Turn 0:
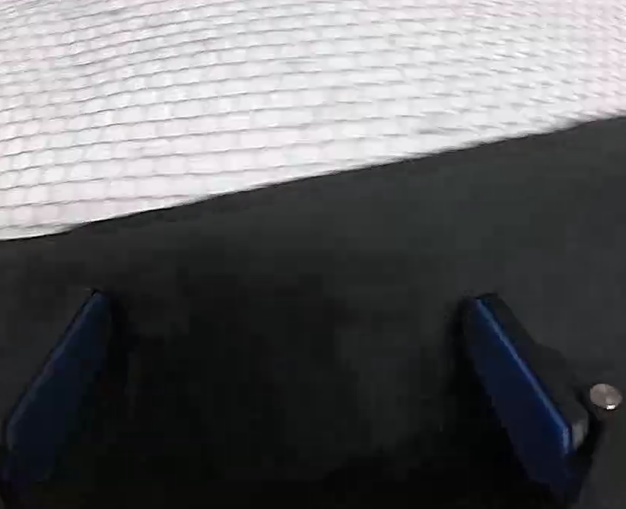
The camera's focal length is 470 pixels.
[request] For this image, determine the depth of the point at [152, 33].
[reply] 15.5 cm.
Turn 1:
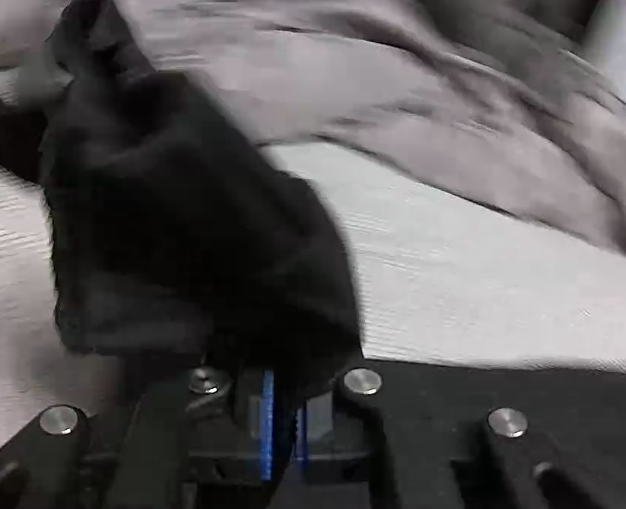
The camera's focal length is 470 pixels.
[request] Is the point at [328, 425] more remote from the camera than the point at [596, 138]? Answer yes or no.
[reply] No.
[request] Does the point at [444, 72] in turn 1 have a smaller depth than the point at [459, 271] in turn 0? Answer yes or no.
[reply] No.
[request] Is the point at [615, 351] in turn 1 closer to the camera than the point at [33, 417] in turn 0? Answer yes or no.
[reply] No.
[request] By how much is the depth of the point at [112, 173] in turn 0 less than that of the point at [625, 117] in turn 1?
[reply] 57.0 cm.
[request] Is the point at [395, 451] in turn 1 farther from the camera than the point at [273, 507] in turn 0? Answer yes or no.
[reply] No.
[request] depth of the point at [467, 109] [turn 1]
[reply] 66.7 cm.
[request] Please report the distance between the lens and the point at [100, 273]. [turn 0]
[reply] 12.3 cm.
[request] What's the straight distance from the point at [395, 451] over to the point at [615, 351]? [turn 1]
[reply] 54.3 cm.
